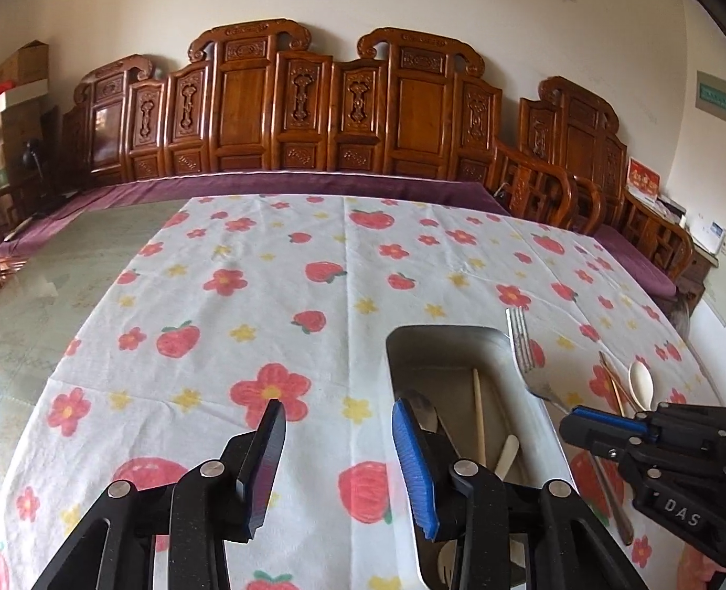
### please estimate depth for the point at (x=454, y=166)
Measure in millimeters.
1222 millimeters

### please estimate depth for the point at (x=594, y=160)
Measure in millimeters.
1186 millimeters

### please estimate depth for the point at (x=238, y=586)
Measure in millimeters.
128 millimeters

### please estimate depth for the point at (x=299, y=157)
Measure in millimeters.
1187 millimeters

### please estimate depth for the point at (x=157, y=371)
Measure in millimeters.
258 millimeters

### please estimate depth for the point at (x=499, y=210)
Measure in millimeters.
1023 millimeters

